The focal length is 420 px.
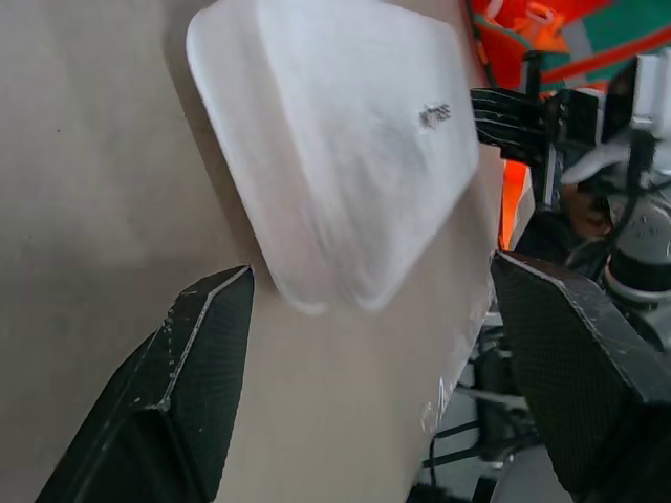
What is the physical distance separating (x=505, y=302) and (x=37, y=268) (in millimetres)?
98

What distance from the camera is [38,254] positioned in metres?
0.080

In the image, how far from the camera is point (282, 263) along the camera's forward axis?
0.118 m

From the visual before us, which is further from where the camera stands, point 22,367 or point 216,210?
point 216,210

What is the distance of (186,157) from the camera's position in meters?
0.107

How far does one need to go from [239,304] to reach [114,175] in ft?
0.134

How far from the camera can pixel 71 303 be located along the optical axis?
0.083 m

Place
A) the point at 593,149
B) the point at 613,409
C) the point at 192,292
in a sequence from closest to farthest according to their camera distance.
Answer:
1. the point at 613,409
2. the point at 192,292
3. the point at 593,149

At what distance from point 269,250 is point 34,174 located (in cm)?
5.7

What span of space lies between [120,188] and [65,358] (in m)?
0.039

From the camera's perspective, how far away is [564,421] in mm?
68

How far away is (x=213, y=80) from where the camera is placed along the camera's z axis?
106 mm

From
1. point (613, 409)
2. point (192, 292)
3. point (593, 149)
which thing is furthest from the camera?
point (593, 149)

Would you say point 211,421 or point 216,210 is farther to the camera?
point 216,210

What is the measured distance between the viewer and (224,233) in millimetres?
113

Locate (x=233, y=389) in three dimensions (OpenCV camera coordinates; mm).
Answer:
(-20, 27, 82)

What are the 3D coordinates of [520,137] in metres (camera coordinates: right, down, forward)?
(0.131, -0.082, 0.291)

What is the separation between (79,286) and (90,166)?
2.7 centimetres

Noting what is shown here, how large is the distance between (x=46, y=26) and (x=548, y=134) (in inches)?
10.88

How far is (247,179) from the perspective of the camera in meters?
0.116

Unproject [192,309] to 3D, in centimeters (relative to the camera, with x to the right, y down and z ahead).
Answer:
(-2.6, 1.0, 7.5)

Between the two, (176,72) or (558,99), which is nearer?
(176,72)

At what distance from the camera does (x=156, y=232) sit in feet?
0.326
